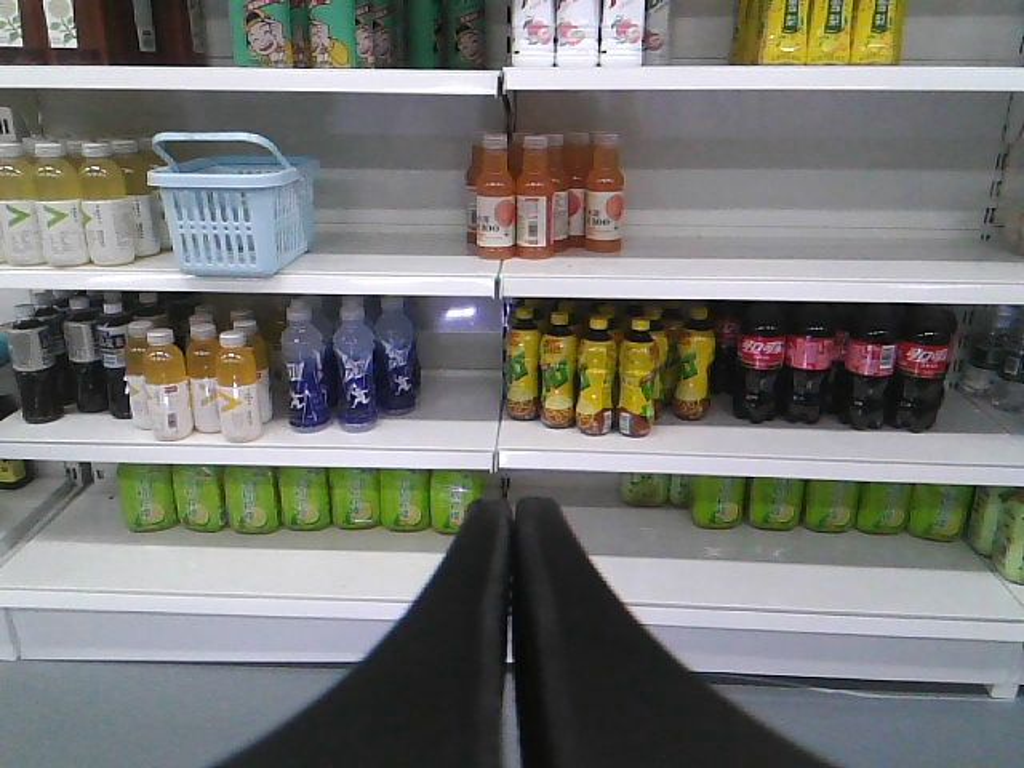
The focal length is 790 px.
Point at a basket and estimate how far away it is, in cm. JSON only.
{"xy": [234, 207], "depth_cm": 114.5}
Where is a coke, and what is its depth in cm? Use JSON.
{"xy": [816, 368], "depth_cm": 136.0}
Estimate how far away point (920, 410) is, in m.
1.353
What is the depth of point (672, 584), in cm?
137.5
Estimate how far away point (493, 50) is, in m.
1.409
